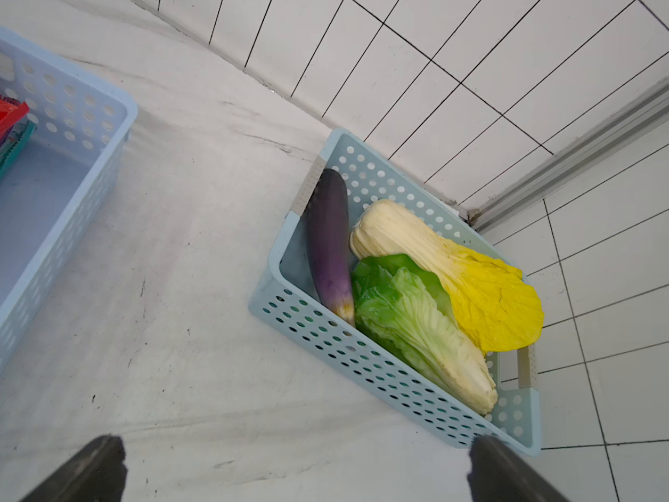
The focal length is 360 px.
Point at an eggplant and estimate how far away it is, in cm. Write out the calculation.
Position in the image: (327, 214)
Edge pixels: (306, 248), (347, 246)
Span in pixels = √((347 - 306)² + (248 - 246)²) = 41 px
Physical span ≈ 4.1 cm
Depth = focal length × physical span / span in pixels = 360 × 4.1 / 41 = 36.0 cm
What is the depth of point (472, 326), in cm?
37.0
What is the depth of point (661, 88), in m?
0.42
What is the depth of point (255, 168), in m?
0.42
